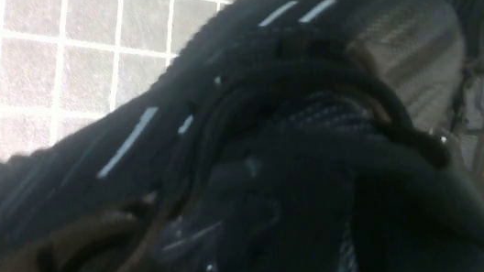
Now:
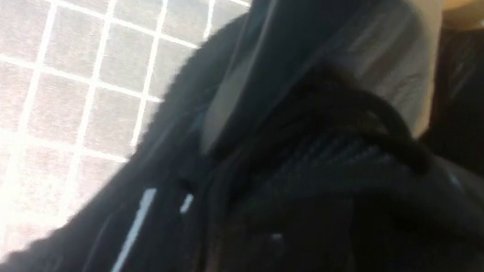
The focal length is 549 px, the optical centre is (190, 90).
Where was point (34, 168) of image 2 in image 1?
[11, 137]
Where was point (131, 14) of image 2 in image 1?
out of view
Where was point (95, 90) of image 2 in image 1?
[64, 50]
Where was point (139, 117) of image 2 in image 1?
[114, 72]
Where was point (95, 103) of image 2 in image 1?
[66, 63]
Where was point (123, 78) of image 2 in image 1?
[91, 33]
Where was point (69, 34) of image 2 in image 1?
out of view
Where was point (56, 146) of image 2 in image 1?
[31, 113]
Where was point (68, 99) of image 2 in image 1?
[36, 62]
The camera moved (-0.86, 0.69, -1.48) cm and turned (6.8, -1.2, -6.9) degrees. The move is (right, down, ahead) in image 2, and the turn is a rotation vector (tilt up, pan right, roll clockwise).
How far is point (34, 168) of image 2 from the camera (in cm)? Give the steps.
Match in image 1: (11, 137)
Lens distortion: small
With the camera's turn undone = (11, 137) rotated by (-6.8, 1.2, 6.9) degrees = (13, 181)
Parallax in x = 13 - 34 = -21 px
Pixels from centre = 13 - 190 = -177 px
Depth = (focal length × move right - pixels from centre × move ahead) / parallax = (549 × (-0.86) - (-177) × (-1.48)) / (-21) = (-472.14 - 261.96) / (-21) = -734.1 / (-21) = 35.0 cm
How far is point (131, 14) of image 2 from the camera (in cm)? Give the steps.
Match in image 1: out of view, so can't triangulate
Depth ≈ 40.1 cm
